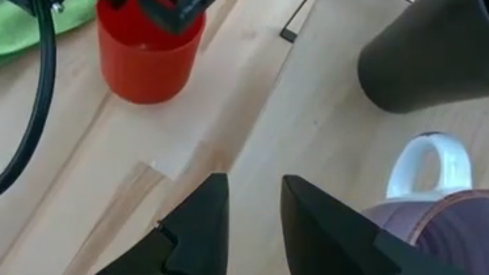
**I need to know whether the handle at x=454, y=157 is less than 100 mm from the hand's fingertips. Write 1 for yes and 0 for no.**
0

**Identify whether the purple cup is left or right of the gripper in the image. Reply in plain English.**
Relative to the end effector, the purple cup falls on the right.

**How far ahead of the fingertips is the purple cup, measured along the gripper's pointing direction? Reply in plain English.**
Only counting the approach direction, the purple cup is forward of the fingertip plane by 104 mm.

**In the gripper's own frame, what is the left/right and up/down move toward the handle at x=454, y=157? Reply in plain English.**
To line the gripper up with the handle at x=454, y=157 in its own frame, it should move 108 mm to the right and 36 mm down.

